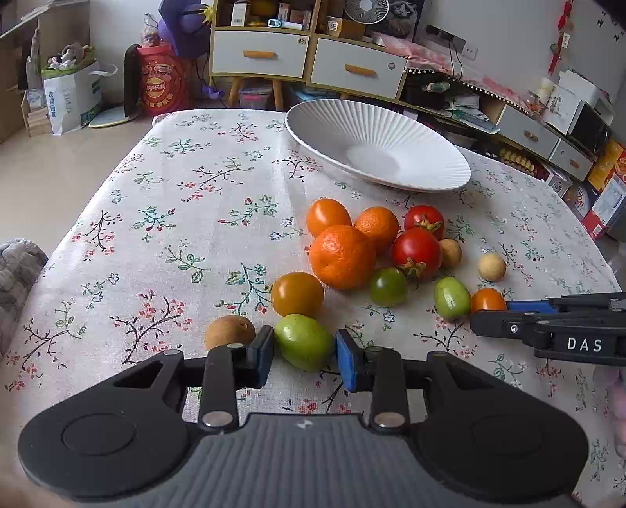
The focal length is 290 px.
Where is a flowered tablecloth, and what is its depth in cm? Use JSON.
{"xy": [176, 203], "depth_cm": 22.9}
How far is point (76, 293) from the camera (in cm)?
15.7
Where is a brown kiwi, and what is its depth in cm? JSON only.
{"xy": [229, 332], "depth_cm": 14.2}
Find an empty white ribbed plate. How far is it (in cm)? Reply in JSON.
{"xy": [376, 145], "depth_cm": 33.1}
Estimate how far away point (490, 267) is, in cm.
21.1
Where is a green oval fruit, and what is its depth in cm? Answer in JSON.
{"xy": [303, 342], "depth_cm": 13.9}
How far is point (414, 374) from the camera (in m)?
0.088
